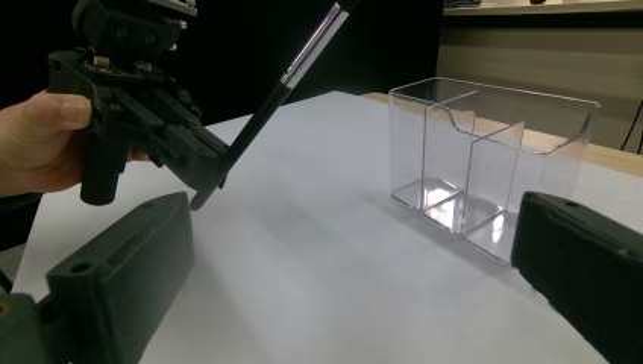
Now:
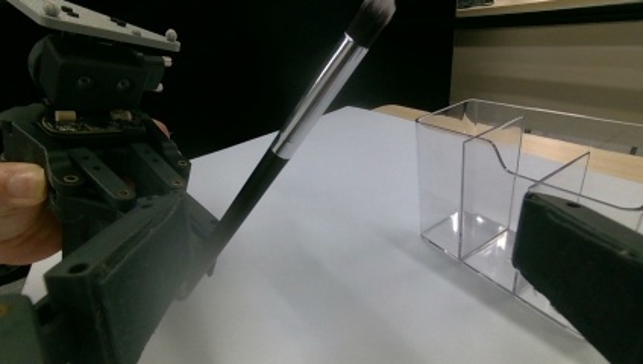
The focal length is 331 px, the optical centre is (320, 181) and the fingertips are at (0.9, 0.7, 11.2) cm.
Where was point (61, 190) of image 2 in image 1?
[108, 114]
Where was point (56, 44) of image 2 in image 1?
[102, 1]
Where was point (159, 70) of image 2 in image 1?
[176, 32]
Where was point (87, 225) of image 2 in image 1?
[118, 151]
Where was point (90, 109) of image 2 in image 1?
[119, 59]
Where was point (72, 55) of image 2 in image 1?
[115, 9]
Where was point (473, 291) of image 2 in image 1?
[430, 236]
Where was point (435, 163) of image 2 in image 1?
[404, 129]
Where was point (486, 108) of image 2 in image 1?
[449, 85]
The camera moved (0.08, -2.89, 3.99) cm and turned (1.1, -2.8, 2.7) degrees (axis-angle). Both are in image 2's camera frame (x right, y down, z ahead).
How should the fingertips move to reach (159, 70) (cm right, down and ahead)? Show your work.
Match in image 1: (176, 32)
Lens distortion: small
Corrected for the turn = (176, 32) rotated by (-1.1, 2.8, -2.7) degrees = (189, 49)
Parallax in x = 189 - 159 = 30 px
Pixels from centre = 189 - 320 = -131 px
Depth = (focal length · move right - pixels from centre · move ahead) / parallax = (331 · 0.08 - (-131) · 3.99) / 30 = (26.48 - (-522.69)) / 30 = 549.17 / 30 = 18.3 cm
Right of the camera = (x - centre x) · depth / focal length = (159 - 320) · 18.3 / 331 = -8.9 cm
Down from the camera = (y - centre y) · depth / focal length = (70 - 181) · 18.3 / 331 = -6.1 cm
Offset = (right, down, depth) - fingertips = (-8.9, -6.1, 18.3) - (0.9, 0.7, 11.2) = (-9.8, -6.8, 7.1) cm
Would the fingertips close on that exact spot? no
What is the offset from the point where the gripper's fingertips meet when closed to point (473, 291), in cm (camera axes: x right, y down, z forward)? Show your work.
Match in image 1: (430, 236)
Lens distortion: small
Corrected for the turn = (430, 236) rotated by (-1.1, 2.8, -2.7) degrees = (451, 238)
Parallax in y = 238 - 291 = -53 px
Pixels from centre = 238 - 181 = 57 px
Depth = (focal length · move down - pixels from centre · move ahead) / parallax = (331 · (-2.89) - 57 · 3.99) / (-53) = (-956.59 - 227.43) / (-53) = -1184.02 / (-53) = 22.3 cm
Right of the camera = (x - centre x) · depth / focal length = (473 - 320) · 22.3 / 331 = 10.3 cm
Down from the camera = (y - centre y) · depth / focal length = (291 - 181) · 22.3 / 331 = 7.4 cm
Offset = (right, down, depth) - fingertips = (10.3, 7.4, 22.3) - (0.9, 0.7, 11.2) = (9.4, 6.7, 11.1) cm
Would the fingertips close on that exact spot? no
